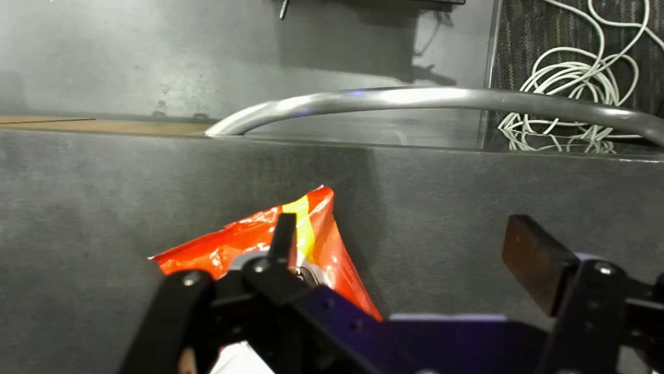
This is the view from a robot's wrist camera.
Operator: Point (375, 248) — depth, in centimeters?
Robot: around 35 centimeters
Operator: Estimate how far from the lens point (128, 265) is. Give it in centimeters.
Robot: around 34 centimeters
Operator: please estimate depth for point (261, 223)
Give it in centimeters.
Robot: around 31 centimeters
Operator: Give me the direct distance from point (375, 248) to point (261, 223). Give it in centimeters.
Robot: around 11 centimeters
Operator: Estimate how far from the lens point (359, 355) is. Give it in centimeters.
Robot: around 7 centimeters
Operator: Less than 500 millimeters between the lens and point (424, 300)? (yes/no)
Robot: yes
